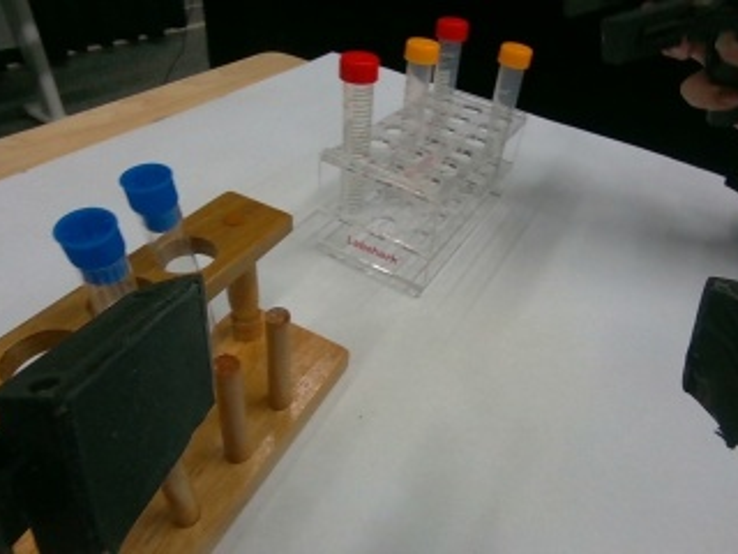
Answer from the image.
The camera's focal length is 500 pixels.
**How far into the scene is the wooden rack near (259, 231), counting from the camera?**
Roughly 8.3 inches from the viewpoint.

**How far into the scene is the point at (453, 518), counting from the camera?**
Roughly 8.3 inches from the viewpoint.

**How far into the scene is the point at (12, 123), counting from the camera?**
Roughly 66.0 inches from the viewpoint.

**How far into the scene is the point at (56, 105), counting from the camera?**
Roughly 64.5 inches from the viewpoint.

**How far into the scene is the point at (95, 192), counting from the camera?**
Roughly 14.6 inches from the viewpoint.

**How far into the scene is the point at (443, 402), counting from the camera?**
Roughly 10.1 inches from the viewpoint.

